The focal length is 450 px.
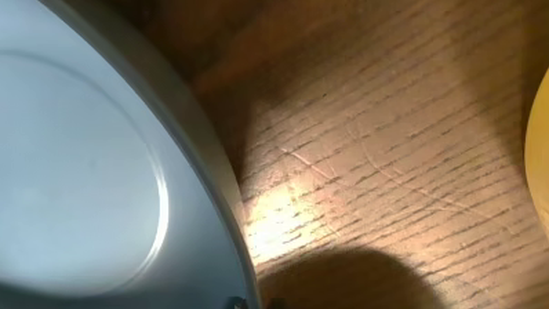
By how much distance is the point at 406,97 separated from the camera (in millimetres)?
130

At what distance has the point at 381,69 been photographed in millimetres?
127

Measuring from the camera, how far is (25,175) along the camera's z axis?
0.136 m

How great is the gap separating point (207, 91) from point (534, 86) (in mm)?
92

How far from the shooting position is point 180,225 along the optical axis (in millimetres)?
137

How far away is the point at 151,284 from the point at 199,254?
2.2cm

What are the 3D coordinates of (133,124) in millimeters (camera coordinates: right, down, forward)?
(-41, -9, 128)

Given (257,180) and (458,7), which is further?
(257,180)

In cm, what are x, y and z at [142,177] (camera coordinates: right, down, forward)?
(-4.0, 0.7, 13.4)

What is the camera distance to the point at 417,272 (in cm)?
15.2

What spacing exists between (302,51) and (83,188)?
3.09 inches

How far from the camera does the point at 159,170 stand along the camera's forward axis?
0.435 feet

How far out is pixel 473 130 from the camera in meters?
0.133

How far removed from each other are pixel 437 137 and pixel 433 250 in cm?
4.0

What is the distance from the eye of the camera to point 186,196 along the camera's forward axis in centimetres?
13.3

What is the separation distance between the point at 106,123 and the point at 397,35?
0.281 ft

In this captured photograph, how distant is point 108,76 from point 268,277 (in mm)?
84

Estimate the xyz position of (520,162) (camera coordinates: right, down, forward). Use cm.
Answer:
(7.3, 0.2, 13.6)

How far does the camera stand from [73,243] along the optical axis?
142mm
